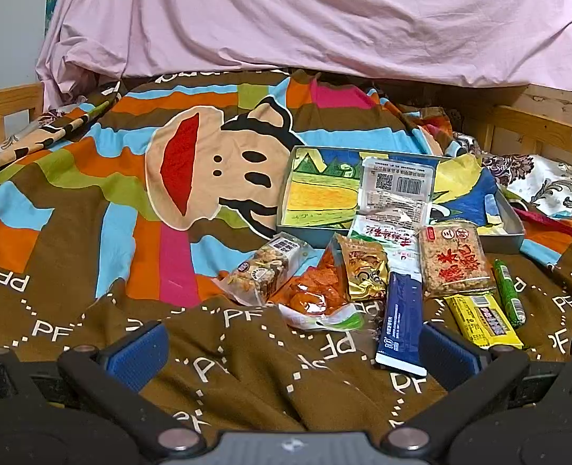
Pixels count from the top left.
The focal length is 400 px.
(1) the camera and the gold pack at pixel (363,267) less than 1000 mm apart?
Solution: yes
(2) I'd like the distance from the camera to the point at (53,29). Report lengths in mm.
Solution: 785 mm
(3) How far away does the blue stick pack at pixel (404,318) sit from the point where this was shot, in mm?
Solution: 343 mm
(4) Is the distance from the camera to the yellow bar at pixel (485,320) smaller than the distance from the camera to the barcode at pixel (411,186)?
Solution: yes
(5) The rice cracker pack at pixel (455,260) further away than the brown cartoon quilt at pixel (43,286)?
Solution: yes
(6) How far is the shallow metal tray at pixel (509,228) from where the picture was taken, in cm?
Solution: 52.5 cm
